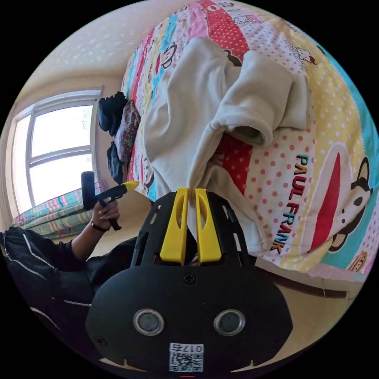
The scene depth at the floral pillow @ (x=125, y=130) is fifty-nine centimetres.
The scene depth at the surface at (x=96, y=176) is one hundred thirty-eight centimetres.
The scene depth at the surface at (x=150, y=102) is forty-one centimetres.
The scene depth at the surface at (x=167, y=233) is seven centimetres.
